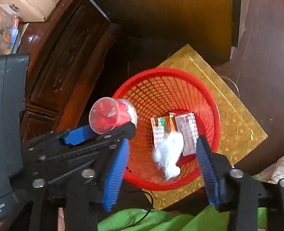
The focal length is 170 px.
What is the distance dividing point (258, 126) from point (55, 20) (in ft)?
1.98

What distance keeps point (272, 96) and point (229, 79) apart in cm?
17.9

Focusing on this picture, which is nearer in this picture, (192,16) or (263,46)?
(192,16)

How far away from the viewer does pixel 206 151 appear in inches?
3.85

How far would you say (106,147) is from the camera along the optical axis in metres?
0.11

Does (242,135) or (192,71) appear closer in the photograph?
(242,135)

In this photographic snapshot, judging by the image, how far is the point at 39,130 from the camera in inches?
18.57

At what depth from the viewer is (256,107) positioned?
50.6cm

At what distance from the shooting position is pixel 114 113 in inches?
7.25

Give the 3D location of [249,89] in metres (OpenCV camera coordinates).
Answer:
(0.384, -0.086, 0.528)

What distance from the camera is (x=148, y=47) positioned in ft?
2.34

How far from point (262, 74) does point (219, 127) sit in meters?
0.46

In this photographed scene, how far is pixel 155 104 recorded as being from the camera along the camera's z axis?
415 millimetres

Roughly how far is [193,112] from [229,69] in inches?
11.89

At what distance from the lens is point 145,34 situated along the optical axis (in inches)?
26.89

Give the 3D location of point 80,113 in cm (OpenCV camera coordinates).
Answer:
(-22.3, -0.1, 59.2)

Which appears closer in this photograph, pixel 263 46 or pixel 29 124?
pixel 29 124
